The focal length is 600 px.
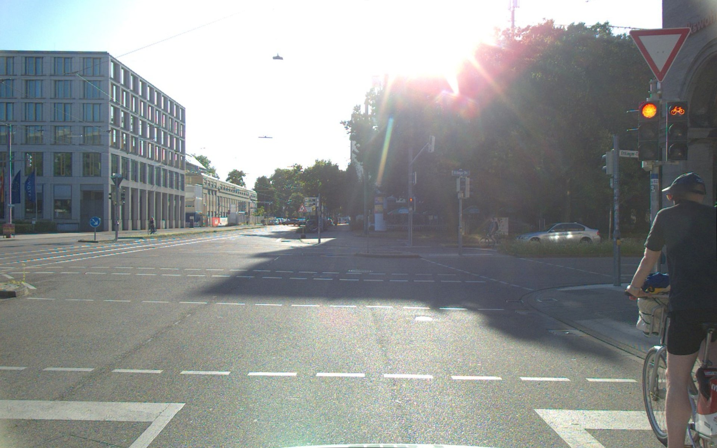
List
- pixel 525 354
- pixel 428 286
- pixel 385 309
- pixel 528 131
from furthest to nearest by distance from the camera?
1. pixel 528 131
2. pixel 428 286
3. pixel 385 309
4. pixel 525 354

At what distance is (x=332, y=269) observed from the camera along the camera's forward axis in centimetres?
1928

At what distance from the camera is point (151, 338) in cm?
796

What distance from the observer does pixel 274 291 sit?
44.2 ft

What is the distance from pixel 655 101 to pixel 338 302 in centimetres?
651

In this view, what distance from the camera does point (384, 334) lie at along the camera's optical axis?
8657 mm

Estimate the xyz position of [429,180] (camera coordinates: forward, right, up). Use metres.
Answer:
(44.31, 4.81, 2.80)

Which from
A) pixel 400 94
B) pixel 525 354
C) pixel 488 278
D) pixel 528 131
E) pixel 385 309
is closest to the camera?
pixel 525 354

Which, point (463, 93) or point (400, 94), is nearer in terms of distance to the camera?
point (463, 93)

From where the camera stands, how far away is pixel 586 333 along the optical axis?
9024 millimetres

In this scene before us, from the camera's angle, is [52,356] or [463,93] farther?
[463,93]

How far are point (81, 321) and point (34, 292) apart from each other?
3872 millimetres

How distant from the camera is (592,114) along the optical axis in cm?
4315

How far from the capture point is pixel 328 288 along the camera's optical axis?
46.3 ft

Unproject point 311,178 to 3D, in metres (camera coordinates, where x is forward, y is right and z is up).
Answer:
(77.30, -6.79, 5.15)

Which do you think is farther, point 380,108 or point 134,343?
point 380,108

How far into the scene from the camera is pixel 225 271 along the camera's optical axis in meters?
18.0

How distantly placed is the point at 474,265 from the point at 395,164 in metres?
29.6

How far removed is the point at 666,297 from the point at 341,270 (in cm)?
1533

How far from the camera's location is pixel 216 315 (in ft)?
32.7

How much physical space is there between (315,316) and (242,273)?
25.1ft

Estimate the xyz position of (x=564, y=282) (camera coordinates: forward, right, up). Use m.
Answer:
(16.23, 5.39, -1.59)

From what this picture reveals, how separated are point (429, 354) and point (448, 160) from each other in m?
37.2
